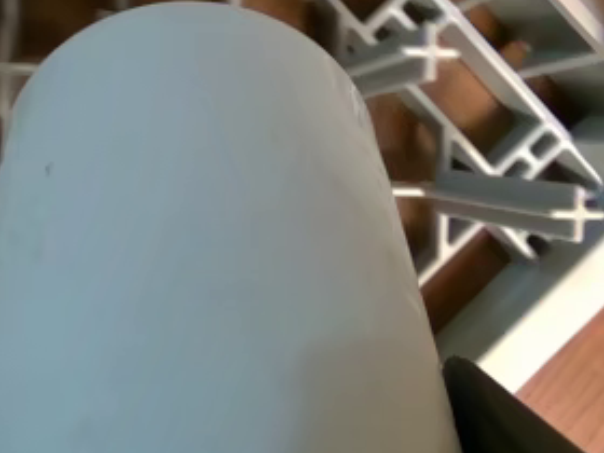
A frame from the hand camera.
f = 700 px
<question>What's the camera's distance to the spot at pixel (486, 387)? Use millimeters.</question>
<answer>95mm.</answer>
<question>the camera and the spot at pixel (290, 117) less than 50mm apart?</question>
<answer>No.</answer>
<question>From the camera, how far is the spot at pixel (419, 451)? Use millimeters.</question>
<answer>80mm.</answer>
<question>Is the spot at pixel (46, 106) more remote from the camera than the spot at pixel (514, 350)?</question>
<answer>No.</answer>
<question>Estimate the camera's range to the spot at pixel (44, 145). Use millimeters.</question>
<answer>89mm.</answer>
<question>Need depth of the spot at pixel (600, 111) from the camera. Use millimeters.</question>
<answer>250mm.</answer>
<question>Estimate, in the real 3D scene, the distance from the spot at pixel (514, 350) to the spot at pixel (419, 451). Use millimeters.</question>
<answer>186mm.</answer>
